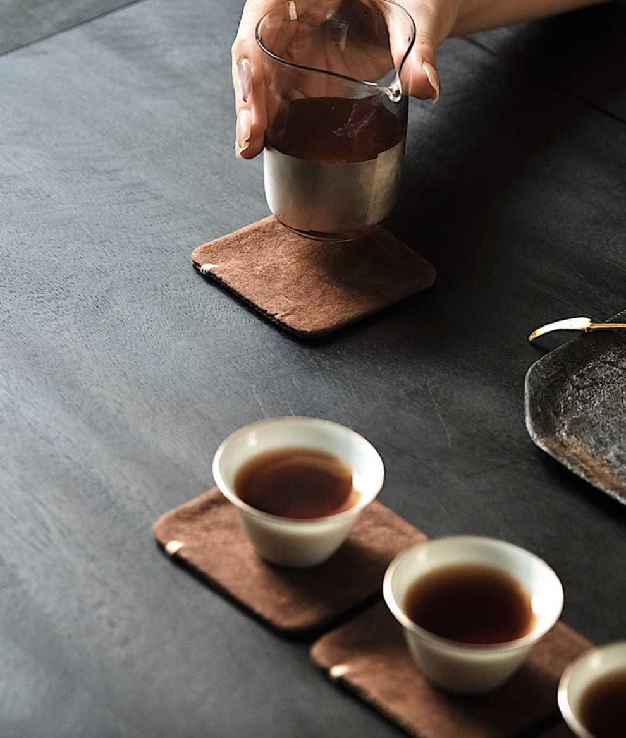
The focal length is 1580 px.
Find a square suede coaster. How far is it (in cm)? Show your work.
Position in the image: (277, 585)
Edges: (155, 536), (380, 576)
Size in pixels = √((380 - 155)² + (576 - 536)²) = 229 px
True size ≈ 9.4 cm
Distance = focal length × true size / size in pixels = 1580 × 9.4 / 229 = 64.9 cm
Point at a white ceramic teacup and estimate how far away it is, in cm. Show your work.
Position in the image: (461, 655)
Edges: (392, 611), (562, 608)
Size in pixels = √((562 - 392)² + (611 - 608)²) = 170 px
True size ≈ 6.4 cm
Distance = focal length × true size / size in pixels = 1580 × 6.4 / 170 = 59.5 cm
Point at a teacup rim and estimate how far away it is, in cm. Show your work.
Position in the image: (450, 641)
Edges: (382, 585), (559, 618)
Size in pixels = √((559 - 382)² + (618 - 585)²) = 180 px
True size ≈ 6.6 cm
Distance = focal length × true size / size in pixels = 1580 × 6.6 / 180 = 57.9 cm
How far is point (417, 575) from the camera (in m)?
0.61
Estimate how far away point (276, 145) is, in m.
0.79
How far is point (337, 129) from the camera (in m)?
0.78
